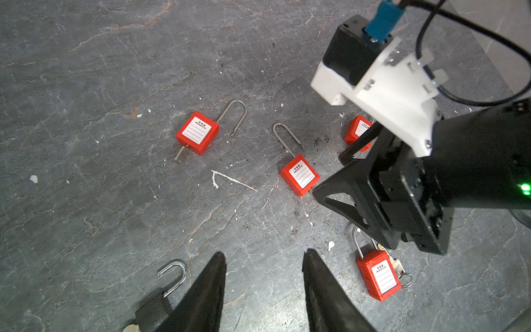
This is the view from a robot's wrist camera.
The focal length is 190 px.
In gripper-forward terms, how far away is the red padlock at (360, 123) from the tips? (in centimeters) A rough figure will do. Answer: ~24 centimeters
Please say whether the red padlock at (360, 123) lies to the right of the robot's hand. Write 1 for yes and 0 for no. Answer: 1
